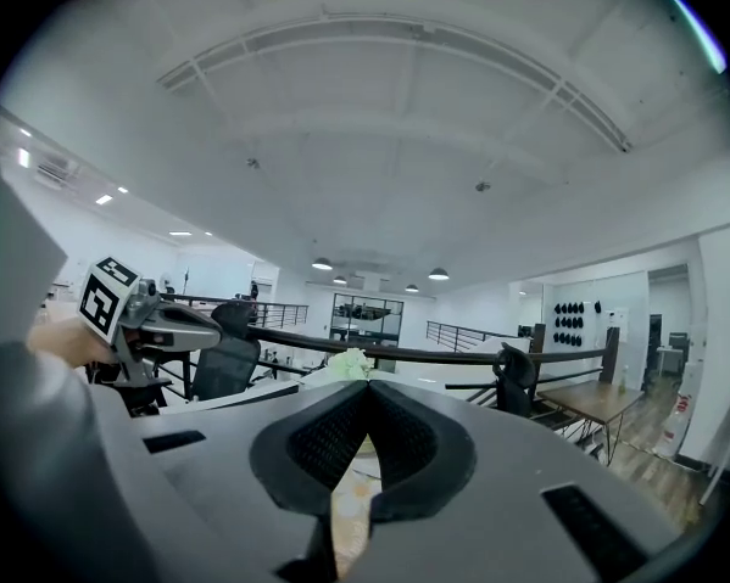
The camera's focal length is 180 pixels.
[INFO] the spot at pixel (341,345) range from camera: 1.17 meters
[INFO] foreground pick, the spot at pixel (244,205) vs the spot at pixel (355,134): the spot at pixel (355,134)
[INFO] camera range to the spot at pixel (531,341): 2.76 meters
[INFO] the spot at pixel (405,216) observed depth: 4.05 meters
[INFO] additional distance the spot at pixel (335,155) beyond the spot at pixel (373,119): 0.67 meters
